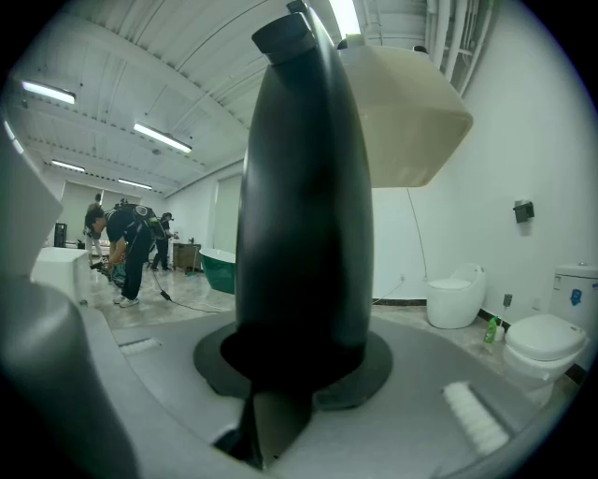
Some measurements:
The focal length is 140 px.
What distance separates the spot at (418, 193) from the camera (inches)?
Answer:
58.9 inches
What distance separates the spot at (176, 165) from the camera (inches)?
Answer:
111.9 inches
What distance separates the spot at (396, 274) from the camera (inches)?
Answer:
61.4 inches
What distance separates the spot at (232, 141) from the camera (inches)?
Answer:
94.4 inches
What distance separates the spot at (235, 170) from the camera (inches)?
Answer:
116.3 inches
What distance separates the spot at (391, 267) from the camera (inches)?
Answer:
63.0 inches
